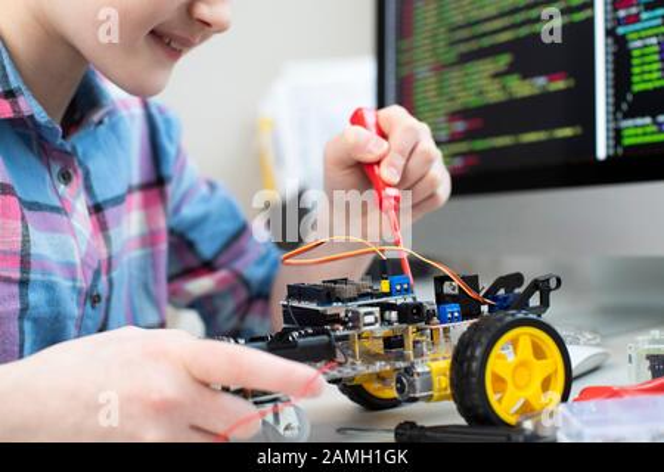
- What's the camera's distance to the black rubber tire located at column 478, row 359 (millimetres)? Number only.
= 574
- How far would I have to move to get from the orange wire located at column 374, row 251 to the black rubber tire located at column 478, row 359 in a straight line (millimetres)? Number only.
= 161
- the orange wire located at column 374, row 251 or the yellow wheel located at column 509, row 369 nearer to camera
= yellow wheel
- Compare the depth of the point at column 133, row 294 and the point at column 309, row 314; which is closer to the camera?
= point at column 309, row 314
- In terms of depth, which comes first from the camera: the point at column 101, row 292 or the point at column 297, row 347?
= point at column 297, row 347
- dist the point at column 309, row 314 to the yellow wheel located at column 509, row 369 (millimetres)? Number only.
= 118
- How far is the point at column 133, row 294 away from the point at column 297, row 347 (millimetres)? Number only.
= 397
